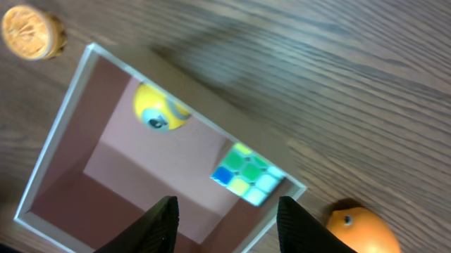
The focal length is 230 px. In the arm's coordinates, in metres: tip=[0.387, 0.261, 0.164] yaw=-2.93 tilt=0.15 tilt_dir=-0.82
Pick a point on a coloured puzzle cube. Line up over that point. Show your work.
Coloured puzzle cube: pixel (246, 174)
Going straight down, the gripper lands at: (232, 137)
Error right in the picture ≈ 0.012 m
Error up in the picture ≈ -0.045 m
Picture right, in the arm's axes = (cos(yaw), sin(yaw)) = (cos(-2.93), sin(-2.93)) = (-0.978, -0.210)
Picture up, in the arm's axes = (-sin(yaw), cos(yaw)) = (0.210, -0.978)
Move = error right × picture right + error up × picture up = 0.012 × (-0.978, -0.210) + (-0.045) × (0.210, -0.978) = (-0.021, 0.041) m
Target = tip + move = (0.387, 0.261) + (-0.021, 0.041) = (0.366, 0.302) m
Distance to move = √((-0.021)² + 0.041²) = 0.046 m
Lined up before the move (within 0.02 m)? 0.046 ≥ 0.02, so no
